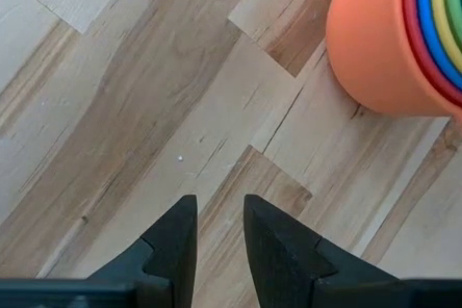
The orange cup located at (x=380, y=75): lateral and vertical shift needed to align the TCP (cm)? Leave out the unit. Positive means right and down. (6, -4)
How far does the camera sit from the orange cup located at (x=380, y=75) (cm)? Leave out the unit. 13
